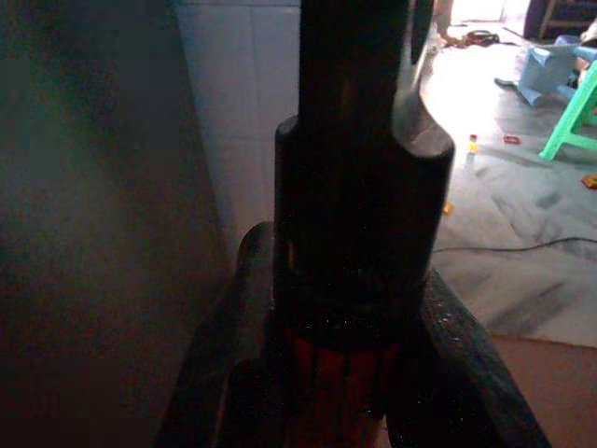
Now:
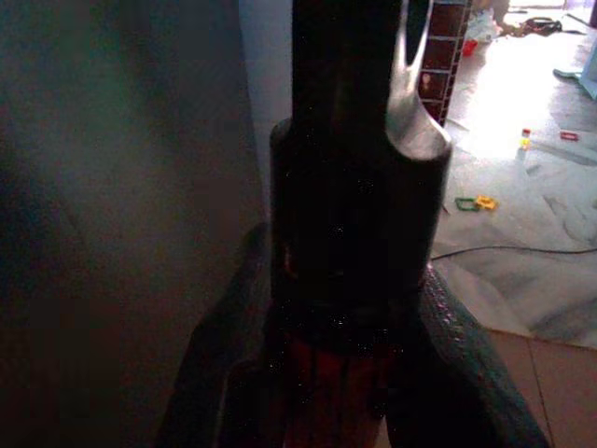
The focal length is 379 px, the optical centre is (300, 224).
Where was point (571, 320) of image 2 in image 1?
[523, 314]
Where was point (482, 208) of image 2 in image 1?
hidden
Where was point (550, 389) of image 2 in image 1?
hidden
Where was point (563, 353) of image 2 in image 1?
[518, 346]
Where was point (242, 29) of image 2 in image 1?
[188, 43]
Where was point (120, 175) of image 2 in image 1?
[54, 197]
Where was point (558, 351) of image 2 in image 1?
[513, 345]
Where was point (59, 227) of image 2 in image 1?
out of view
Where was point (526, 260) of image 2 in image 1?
[480, 260]
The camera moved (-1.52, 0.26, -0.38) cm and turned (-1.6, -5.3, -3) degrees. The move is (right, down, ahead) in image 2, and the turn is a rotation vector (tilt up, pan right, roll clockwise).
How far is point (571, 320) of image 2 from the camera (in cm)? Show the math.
In image 1: (523, 314)
Lens distortion: small
Without the rotation = (523, 314) rotated by (1.6, 5.3, 3) degrees = (566, 321)
Parallax in x = 566 - 571 = -5 px, too small to triangulate
Depth: about 88.2 cm
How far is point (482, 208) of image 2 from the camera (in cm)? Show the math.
In image 1: hidden, so can't triangulate
Depth: about 120.8 cm
